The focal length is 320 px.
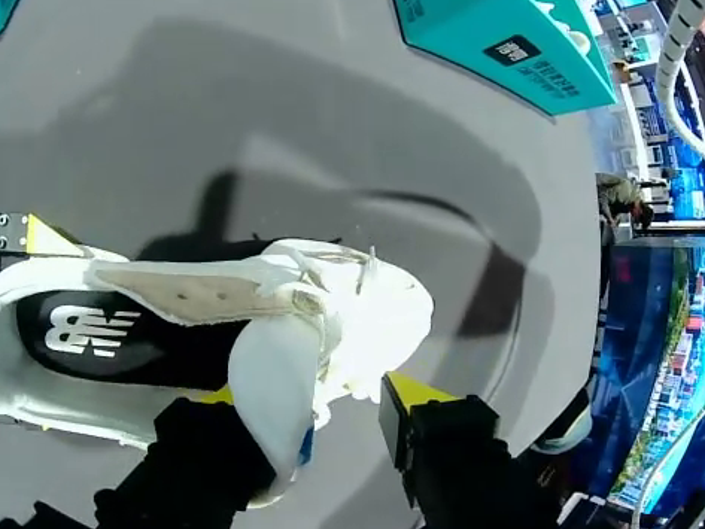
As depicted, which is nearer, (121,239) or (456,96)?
(121,239)

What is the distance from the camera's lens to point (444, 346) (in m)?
0.305

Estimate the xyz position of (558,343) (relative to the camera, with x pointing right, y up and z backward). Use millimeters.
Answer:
(369, -140, -466)

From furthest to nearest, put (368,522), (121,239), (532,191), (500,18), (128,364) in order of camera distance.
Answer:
(532,191) > (368,522) > (500,18) > (121,239) > (128,364)

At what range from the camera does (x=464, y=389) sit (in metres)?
0.329

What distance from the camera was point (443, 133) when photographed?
11.59 inches

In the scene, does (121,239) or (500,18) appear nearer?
(121,239)

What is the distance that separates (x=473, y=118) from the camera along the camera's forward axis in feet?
1.050

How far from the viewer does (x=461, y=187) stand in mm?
308

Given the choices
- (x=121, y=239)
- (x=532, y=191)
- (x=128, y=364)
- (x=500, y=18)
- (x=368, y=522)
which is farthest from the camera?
(x=532, y=191)

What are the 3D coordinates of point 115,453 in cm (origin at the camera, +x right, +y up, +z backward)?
(-17.2, -14.4, -15.4)

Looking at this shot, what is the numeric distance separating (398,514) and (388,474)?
89mm

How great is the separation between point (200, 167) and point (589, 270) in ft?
2.341

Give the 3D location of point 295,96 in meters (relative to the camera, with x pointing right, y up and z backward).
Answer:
(-0.042, 0.130, -0.216)

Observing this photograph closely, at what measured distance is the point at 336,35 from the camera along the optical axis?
0.755ft

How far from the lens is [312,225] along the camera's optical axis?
22.8 cm

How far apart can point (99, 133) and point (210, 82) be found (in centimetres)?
8.8

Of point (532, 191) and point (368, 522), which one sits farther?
point (532, 191)

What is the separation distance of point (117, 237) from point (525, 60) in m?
0.437

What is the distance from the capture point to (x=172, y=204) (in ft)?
0.584

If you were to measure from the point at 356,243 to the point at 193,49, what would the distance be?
7.91 inches

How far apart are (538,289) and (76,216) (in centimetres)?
52.6

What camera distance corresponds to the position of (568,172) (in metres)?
0.473
